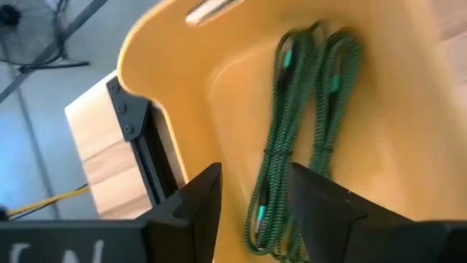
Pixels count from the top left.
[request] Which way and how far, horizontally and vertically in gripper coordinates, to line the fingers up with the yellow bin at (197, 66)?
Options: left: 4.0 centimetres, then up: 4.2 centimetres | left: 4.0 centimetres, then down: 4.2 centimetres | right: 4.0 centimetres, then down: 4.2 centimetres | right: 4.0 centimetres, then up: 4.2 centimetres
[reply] left: 4.0 centimetres, then up: 4.2 centimetres
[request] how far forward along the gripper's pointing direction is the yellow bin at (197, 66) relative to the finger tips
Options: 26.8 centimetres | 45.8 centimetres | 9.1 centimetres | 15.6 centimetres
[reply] 9.1 centimetres
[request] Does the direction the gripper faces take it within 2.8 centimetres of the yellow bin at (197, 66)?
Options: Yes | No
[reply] No
